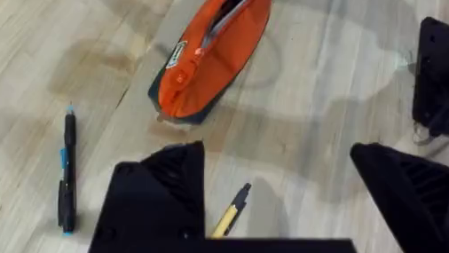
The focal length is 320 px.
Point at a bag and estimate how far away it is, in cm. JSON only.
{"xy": [217, 43], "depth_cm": 34.3}
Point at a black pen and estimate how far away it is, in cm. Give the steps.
Location: (67, 170)
Endpoints: (66, 109), (66, 233)
Apparent size = 233 - 109 = 124 px
Actual size ≈ 13.7 cm
Depth = focal length × actual size / apparent size = 320 × 13.7 / 124 = 35.4 cm
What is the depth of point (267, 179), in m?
0.392
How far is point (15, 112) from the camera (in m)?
0.364
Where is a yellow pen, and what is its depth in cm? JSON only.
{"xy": [230, 211], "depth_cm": 36.2}
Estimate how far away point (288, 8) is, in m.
0.496
